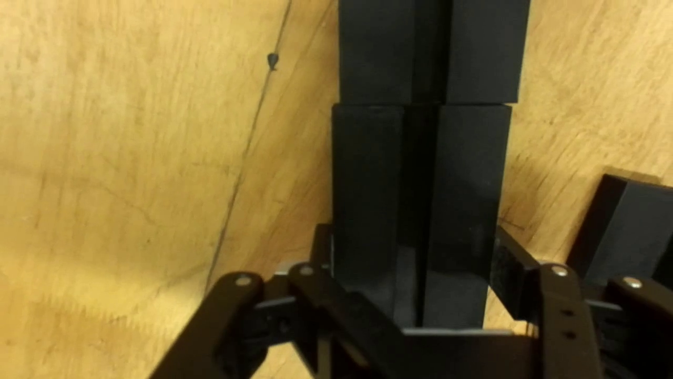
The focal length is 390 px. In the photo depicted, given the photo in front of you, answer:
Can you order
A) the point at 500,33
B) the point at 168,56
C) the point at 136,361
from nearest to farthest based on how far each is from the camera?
1. the point at 500,33
2. the point at 168,56
3. the point at 136,361

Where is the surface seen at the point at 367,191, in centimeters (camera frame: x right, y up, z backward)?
(1.0, 0.0, -13.6)

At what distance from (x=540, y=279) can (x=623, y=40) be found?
0.098 meters

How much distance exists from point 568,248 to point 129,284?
0.650ft

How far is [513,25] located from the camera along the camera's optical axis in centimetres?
12.1

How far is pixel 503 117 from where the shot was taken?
130 millimetres

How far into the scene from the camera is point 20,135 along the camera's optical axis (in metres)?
0.157

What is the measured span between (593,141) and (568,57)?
0.036 m

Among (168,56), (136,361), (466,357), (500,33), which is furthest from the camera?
(136,361)

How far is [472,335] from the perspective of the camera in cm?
9.6

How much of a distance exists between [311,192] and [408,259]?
0.049 metres

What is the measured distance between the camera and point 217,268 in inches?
6.89

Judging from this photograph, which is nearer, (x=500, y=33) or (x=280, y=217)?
(x=500, y=33)

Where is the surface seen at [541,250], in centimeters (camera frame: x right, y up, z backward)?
(9.0, -2.6, -17.0)

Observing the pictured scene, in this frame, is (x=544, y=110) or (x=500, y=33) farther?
(x=544, y=110)

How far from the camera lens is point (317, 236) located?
146 mm

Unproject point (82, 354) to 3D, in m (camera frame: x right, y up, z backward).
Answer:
(-0.126, -0.080, -0.190)

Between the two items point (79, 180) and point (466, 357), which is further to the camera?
point (79, 180)

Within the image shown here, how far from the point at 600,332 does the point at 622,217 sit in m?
0.066

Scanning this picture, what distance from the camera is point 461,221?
14.1 cm

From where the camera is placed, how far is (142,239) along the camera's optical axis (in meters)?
0.171

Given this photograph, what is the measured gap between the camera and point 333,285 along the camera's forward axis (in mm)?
111

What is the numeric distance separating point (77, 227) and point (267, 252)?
0.084 meters
